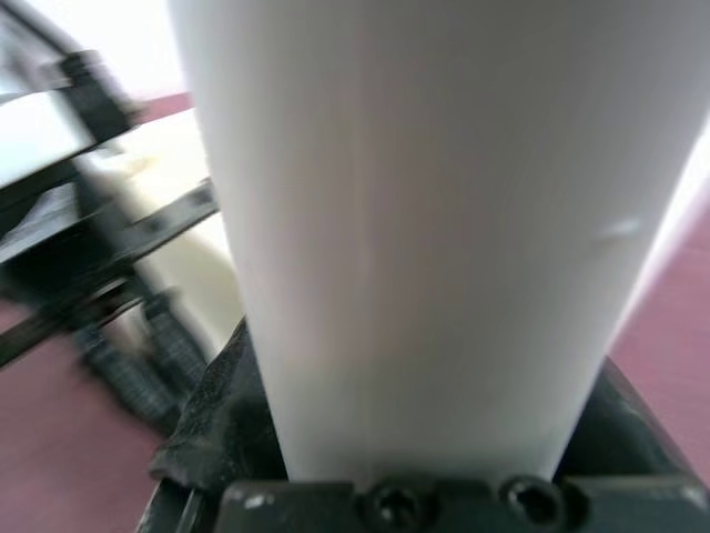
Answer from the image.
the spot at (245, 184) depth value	5.5 centimetres.
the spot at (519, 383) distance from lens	6.3 centimetres.
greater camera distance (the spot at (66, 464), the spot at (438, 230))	The spot at (66, 464).
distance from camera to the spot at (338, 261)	5.4 centimetres.
